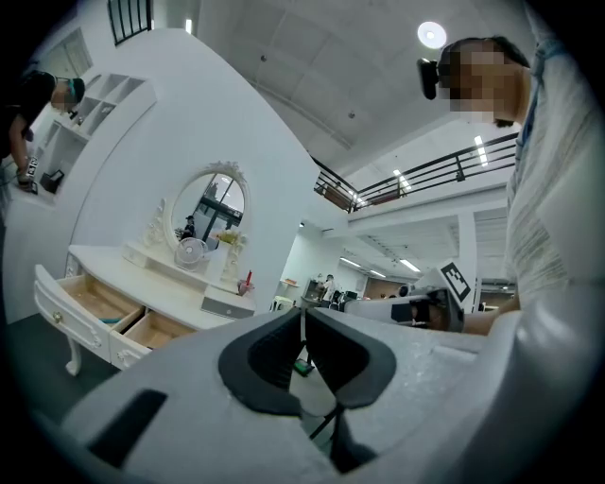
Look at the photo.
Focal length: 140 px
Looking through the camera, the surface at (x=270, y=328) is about 0.07 metres away.
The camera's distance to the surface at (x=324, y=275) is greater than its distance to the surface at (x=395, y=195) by 1.68 metres.
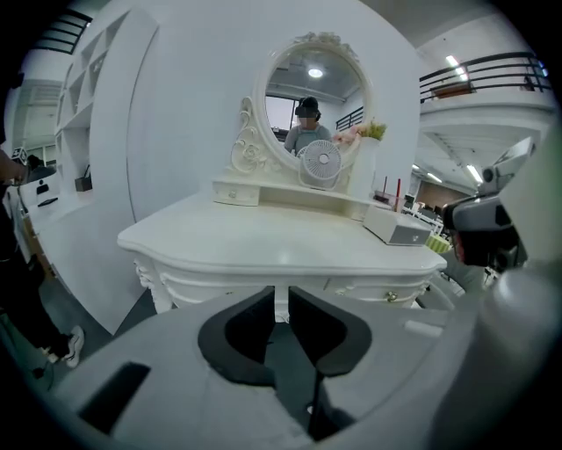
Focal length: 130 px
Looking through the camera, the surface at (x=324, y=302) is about 0.07 metres away.
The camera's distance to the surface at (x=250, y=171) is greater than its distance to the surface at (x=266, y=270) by 0.31 metres.
